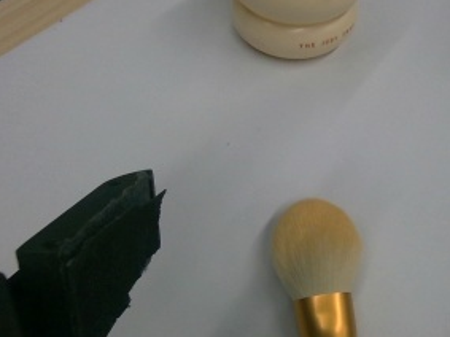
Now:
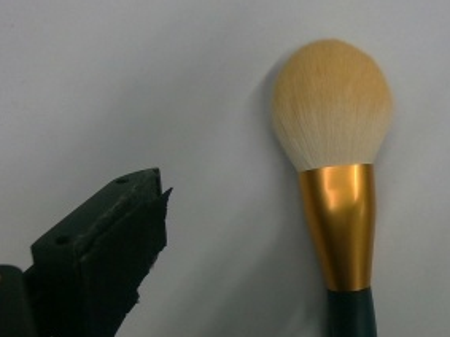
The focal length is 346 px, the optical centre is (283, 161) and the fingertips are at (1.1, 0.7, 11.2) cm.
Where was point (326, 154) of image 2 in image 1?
[314, 286]
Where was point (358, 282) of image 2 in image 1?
out of view
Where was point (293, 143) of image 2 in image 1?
[288, 278]
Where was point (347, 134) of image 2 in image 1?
[329, 268]
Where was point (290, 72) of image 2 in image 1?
[284, 223]
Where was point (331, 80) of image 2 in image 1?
[314, 227]
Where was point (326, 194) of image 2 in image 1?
[317, 317]
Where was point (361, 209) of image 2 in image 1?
[344, 330]
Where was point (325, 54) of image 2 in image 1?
[309, 208]
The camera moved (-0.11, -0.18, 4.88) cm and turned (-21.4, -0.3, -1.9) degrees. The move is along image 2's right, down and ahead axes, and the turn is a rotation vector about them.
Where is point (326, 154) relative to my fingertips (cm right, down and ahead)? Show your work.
Match in image 1: (314, 286)
Lens distortion: small
With the camera's turn undone = (314, 286) rotated by (21.4, 0.3, 1.9) degrees = (312, 153)
Shift in x = 312 − 326 = -14 px
Pixels from centre = 312 − 283 = 29 px
Depth = (focal length × move right − pixels from centre × move ahead) / shift = (346 × (-0.11) − 29 × 4.88) / (-14) = (-38.06 − 141.52) / (-14) = -179.58 / (-14) = 12.8 cm
Right of the camera = (x − centre x) × depth / focal length = (326 − 283) × 12.8 / 346 = 1.6 cm
Down from the camera = (y − centre y) × depth / focal length = (154 − 161) × 12.8 / 346 = -0.3 cm
From the fingertips = (right, down, depth) − fingertips = (1.6, -0.3, 12.8) − (1.1, 0.7, 11.2) = (0.5, -1.0, 1.6) cm
Is that point where the fingertips would close? no
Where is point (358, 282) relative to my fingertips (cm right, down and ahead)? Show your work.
Match in image 1: out of view, so can't triangulate
Depth ≈ 12.7 cm
Right of the camera = (x − centre x) × depth / focal length = (358 − 283) × 12.7 / 346 = 2.8 cm
Down from the camera = (y − centre y) × depth / focal length = (282 − 161) × 12.7 / 346 = 4.4 cm
From the fingertips = (right, down, depth) − fingertips = (2.8, 4.4, 12.7) − (1.1, 0.7, 11.2) = (1.7, 3.7, 1.5) cm
Is that point where the fingertips would close? no
